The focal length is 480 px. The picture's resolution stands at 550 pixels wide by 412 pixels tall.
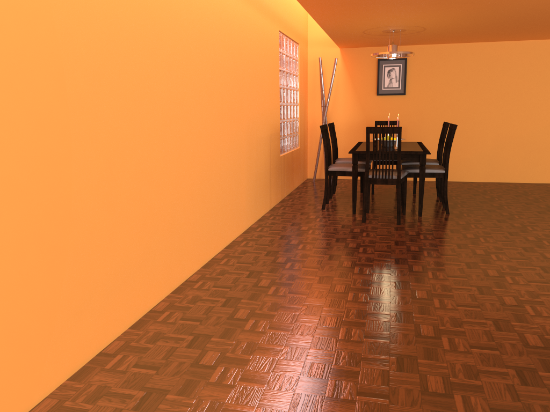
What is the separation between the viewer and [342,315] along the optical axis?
222cm

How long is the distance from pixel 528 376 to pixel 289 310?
3.37ft

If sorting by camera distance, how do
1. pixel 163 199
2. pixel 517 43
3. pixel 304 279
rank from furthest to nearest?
pixel 517 43
pixel 304 279
pixel 163 199

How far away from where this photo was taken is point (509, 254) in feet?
10.2

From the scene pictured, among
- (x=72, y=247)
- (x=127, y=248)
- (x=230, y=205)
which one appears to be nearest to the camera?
(x=72, y=247)

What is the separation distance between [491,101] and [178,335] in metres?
5.26

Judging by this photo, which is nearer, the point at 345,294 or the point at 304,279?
the point at 345,294

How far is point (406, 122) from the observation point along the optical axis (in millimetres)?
6172

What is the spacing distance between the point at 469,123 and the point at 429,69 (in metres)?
0.84

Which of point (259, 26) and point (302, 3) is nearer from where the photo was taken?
point (302, 3)

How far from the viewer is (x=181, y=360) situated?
6.07 feet

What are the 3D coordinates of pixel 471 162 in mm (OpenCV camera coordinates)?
(2508, -559, 6085)

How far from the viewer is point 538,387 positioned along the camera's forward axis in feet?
5.37

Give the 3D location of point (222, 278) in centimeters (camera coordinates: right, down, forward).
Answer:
(-30, 42, 273)

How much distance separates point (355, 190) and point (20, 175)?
3.21 metres

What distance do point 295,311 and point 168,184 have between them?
0.92 meters

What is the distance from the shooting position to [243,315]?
225 centimetres

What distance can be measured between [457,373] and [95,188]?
153cm

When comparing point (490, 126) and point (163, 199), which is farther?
point (490, 126)

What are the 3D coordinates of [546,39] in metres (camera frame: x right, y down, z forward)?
(3.20, -1.96, 5.61)

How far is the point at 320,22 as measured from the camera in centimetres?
432

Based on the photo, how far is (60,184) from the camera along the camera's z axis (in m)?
1.66

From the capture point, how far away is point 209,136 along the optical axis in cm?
300
